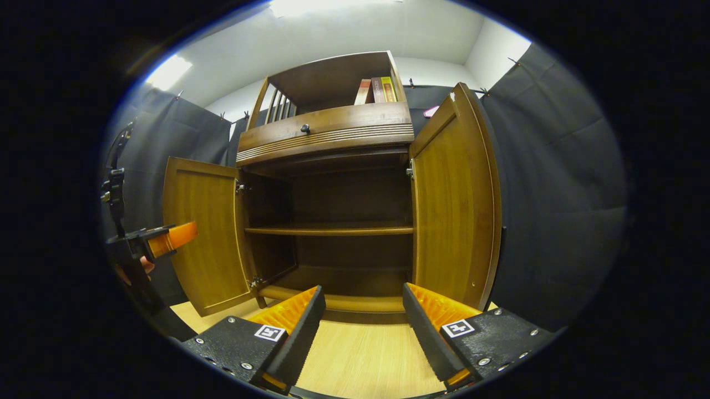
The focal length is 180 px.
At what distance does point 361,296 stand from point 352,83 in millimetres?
1121

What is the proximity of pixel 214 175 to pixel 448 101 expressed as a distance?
0.623 m

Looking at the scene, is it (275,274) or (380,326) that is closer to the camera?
(380,326)

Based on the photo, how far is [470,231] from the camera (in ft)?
0.555

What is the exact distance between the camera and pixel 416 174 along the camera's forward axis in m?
0.390

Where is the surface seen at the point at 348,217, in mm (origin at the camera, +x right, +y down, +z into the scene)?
(-42, 77, 873)

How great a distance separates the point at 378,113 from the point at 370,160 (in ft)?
0.545

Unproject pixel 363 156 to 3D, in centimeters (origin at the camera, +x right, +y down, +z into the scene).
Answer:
(2.0, -15.0, 48.1)

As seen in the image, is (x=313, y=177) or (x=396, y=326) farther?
(x=313, y=177)

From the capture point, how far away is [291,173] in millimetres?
719

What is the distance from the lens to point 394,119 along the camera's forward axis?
428 mm

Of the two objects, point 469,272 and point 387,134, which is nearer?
point 469,272

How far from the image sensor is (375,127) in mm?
437

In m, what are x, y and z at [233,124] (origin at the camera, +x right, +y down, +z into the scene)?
(-1.141, -0.833, 1.185)

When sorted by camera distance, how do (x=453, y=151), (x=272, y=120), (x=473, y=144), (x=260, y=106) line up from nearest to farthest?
(x=473, y=144), (x=453, y=151), (x=260, y=106), (x=272, y=120)

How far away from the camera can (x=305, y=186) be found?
91.6 cm

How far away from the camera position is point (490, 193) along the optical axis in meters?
0.136

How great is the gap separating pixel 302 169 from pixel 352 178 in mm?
302

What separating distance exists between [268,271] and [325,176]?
60.2cm

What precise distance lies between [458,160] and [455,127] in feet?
0.156

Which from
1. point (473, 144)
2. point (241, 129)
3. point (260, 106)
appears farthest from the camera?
point (241, 129)

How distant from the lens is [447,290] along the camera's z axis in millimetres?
212

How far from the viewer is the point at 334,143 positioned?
17.94 inches
